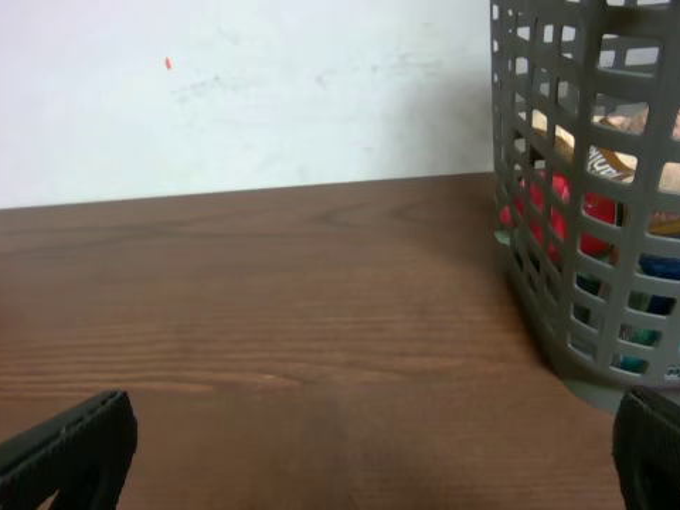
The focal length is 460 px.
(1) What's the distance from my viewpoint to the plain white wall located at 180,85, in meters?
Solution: I'd say 0.565 meters.
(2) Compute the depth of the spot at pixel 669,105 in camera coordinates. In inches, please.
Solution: About 6.4 inches.
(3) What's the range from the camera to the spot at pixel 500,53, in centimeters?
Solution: Depth: 31.6 centimeters.
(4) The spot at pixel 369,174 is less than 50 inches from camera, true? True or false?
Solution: true
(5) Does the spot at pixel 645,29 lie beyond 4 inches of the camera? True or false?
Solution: true
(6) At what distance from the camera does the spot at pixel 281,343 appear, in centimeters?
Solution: It's 36.3 centimeters away.
